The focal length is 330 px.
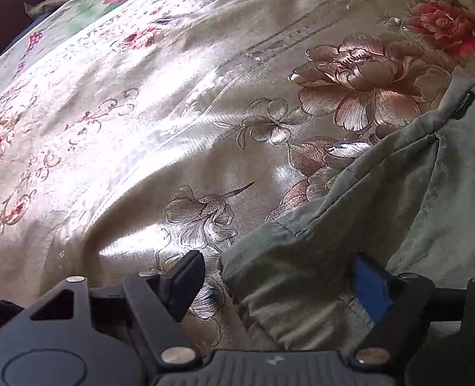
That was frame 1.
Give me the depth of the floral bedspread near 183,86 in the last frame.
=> The z-distance from the camera to the floral bedspread near 183,86 in the last frame is 280 mm.
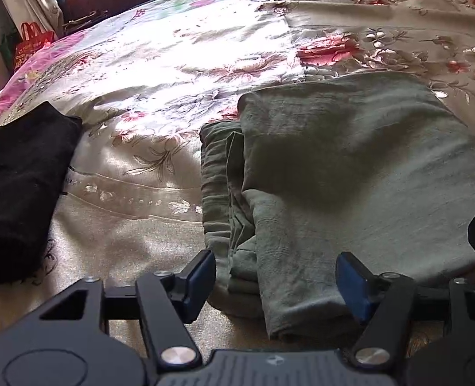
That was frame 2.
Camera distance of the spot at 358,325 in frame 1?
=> Along the camera's viewing axis, the spot at 358,325 in frame 1 is 129 mm out.
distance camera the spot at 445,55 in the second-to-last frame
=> The camera is separated from the spot at 445,55 in the second-to-last frame by 208 mm.
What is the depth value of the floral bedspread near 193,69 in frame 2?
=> The range from the camera to the floral bedspread near 193,69 in frame 2 is 468 mm.
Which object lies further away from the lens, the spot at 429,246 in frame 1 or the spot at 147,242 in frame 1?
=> Depth comparison of the spot at 429,246 in frame 1 and the spot at 147,242 in frame 1: the farther is the spot at 147,242 in frame 1.
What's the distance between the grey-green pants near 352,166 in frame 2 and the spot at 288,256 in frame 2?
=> Going straight from the grey-green pants near 352,166 in frame 2 to the spot at 288,256 in frame 2 covers 82 mm.
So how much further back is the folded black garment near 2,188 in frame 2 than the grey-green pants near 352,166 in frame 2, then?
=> The additional distance from the camera to the folded black garment near 2,188 in frame 2, beyond the grey-green pants near 352,166 in frame 2, is 92 mm.
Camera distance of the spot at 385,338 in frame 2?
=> The picture puts the spot at 385,338 in frame 2 at a depth of 63 mm.
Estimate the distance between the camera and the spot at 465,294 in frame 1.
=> The z-distance from the camera to the spot at 465,294 in frame 1 is 77 mm.
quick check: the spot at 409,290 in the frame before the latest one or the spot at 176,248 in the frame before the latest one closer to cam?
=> Of the spot at 409,290 in the frame before the latest one and the spot at 176,248 in the frame before the latest one, the lower depth value goes to the spot at 409,290 in the frame before the latest one.
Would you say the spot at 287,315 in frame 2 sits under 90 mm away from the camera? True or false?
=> False
